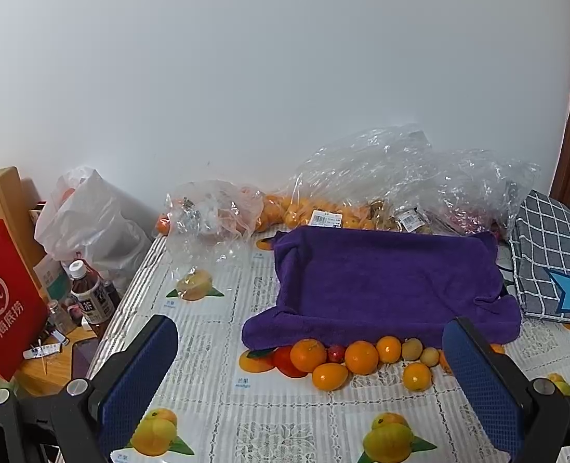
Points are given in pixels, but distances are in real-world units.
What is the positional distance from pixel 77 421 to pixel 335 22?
0.627m

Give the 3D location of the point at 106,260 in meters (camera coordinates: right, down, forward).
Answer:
(-0.369, 0.059, 0.583)

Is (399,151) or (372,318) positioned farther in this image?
(399,151)

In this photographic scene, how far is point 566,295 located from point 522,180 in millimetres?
247

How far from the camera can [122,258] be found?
2.027 ft

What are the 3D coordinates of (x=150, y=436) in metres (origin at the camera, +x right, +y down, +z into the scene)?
(-0.146, 0.215, 0.266)

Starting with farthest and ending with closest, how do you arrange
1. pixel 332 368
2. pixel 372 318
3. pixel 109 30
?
pixel 109 30, pixel 372 318, pixel 332 368

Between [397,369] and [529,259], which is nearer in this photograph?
[397,369]

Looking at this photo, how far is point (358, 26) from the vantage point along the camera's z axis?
19.41 inches

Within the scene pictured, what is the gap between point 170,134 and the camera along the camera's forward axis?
0.614 metres

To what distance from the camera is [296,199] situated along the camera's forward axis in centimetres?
60.4

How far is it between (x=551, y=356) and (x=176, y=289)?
0.562 m

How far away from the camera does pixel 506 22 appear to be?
44.3cm

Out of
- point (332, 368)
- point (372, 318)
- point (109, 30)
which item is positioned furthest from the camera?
point (109, 30)

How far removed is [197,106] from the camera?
0.584m

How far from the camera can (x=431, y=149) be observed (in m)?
0.583

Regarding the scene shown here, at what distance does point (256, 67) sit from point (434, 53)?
13.80 inches

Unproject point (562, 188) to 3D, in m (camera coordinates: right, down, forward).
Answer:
(0.717, -0.111, 0.591)

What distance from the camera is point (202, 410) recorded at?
0.994ft

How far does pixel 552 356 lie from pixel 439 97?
0.521m

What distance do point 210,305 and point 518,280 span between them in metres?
0.489

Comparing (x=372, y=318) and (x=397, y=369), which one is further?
(x=372, y=318)

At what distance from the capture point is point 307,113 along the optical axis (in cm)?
58.7
